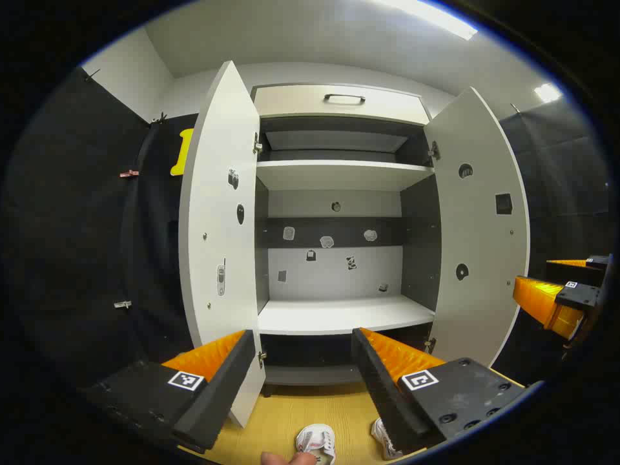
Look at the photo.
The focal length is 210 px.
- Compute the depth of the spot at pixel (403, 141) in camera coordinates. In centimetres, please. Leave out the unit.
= 59.7
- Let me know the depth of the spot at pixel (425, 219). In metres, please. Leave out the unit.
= 0.539
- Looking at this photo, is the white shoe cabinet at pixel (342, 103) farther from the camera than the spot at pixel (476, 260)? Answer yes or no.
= Yes
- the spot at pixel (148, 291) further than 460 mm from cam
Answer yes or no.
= Yes
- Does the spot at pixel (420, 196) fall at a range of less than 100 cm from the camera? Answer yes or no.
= Yes
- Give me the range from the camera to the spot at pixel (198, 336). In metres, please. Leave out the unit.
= 0.191
